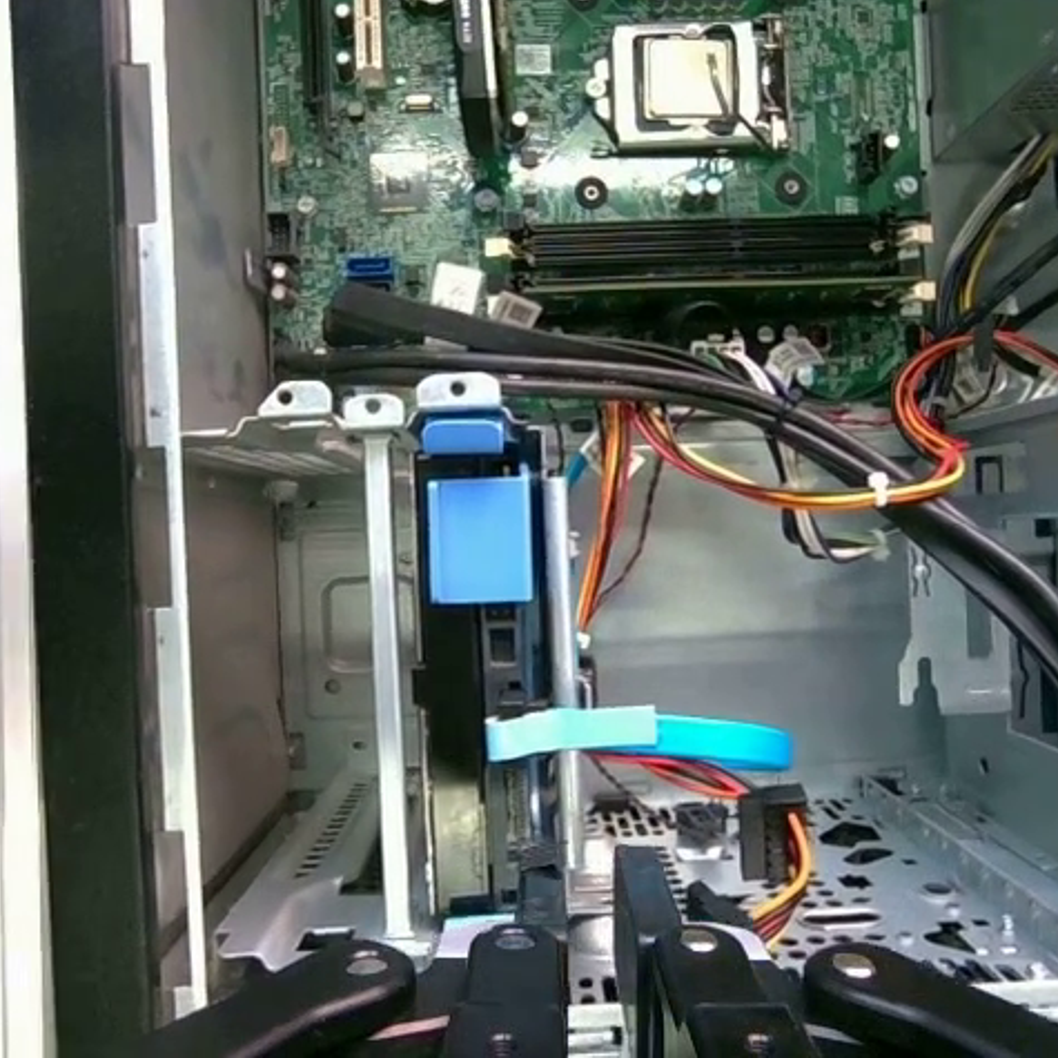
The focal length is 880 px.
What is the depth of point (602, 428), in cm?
27.1
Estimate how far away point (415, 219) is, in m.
0.326
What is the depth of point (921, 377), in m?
0.303
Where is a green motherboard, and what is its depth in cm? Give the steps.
Pixel: (384, 190)
Endpoints: (268, 193), (923, 193)
Size in the image = 923 - 268 = 655 px
True size ≈ 24.4 cm
Distance from the camera = focal length · true size / size in the image = 880 · 24.4 / 655 = 32.8 cm
